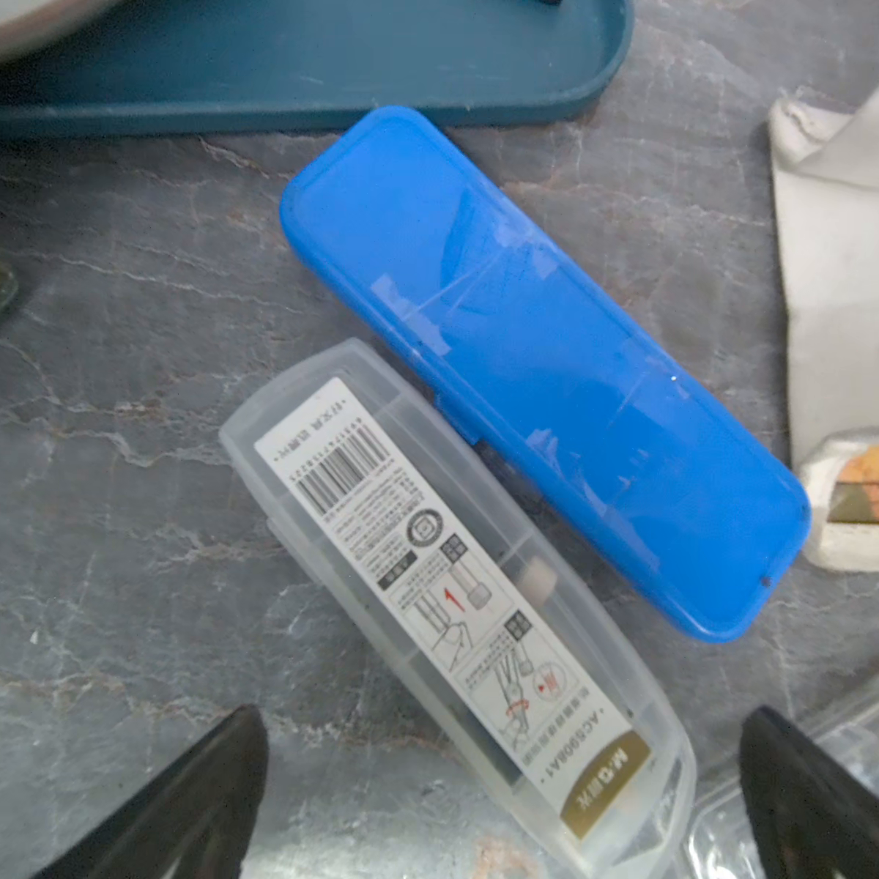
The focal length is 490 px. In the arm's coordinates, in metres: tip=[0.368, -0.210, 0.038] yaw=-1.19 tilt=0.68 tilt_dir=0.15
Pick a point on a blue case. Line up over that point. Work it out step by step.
Blue case: at (538, 373)
Spot straight below the gripper: (494, 697)
Gap right in the picture ~ 0.011 m
Gap up in the picture ~ 0.072 m
Picture right, in the arm's axes = (cos(yaw), sin(yaw)) = (cos(-1.19), sin(-1.19)) = (0.372, -0.928)
Picture up, in the arm's axes = (-sin(yaw), cos(yaw)) = (0.928, 0.372)
Move = gap right * picture right + gap up * picture up = 0.011 * (0.372, -0.928) + 0.072 * (0.928, 0.372) = (0.071, 0.017) m
Goal = tip + move = (0.368, -0.210) + (0.071, 0.017) = (0.439, -0.193) m
Length of the move = sqrt(0.071**2 + 0.017**2) = 0.073 m
Lined up to begin with (within 0.02 m)? 0.073 >= 0.02, so no
